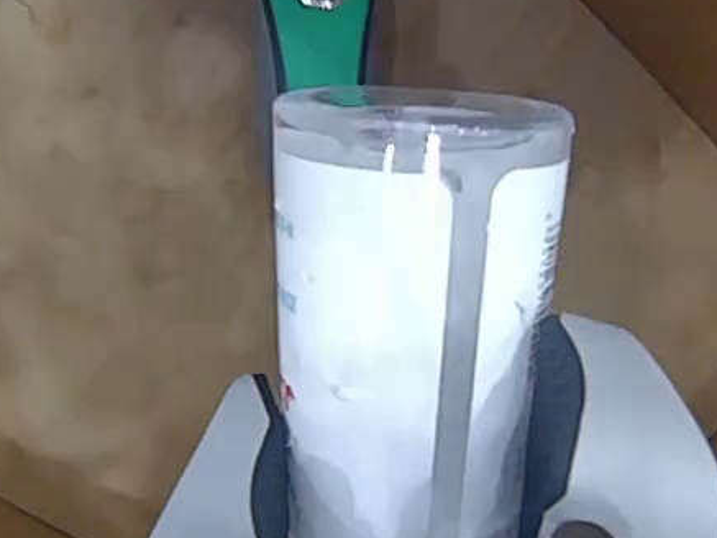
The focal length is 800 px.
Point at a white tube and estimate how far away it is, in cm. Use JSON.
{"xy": [420, 210], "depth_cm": 9.1}
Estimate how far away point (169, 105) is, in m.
0.198
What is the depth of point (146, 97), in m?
0.196
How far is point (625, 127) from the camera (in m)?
0.216
